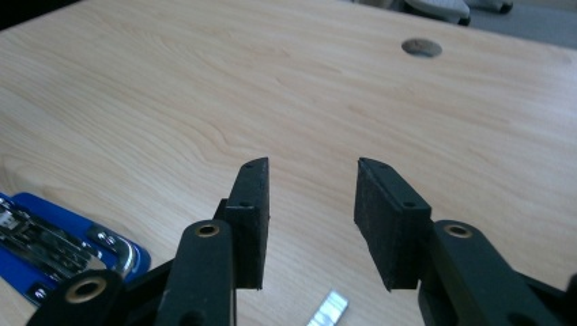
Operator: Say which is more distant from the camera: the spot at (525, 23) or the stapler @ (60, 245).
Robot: spot at (525, 23)
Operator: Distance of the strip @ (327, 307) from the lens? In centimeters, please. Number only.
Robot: 17.2
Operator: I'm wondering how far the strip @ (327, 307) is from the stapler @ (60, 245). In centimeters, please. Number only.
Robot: 17.1
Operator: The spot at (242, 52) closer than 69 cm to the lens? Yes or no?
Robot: yes
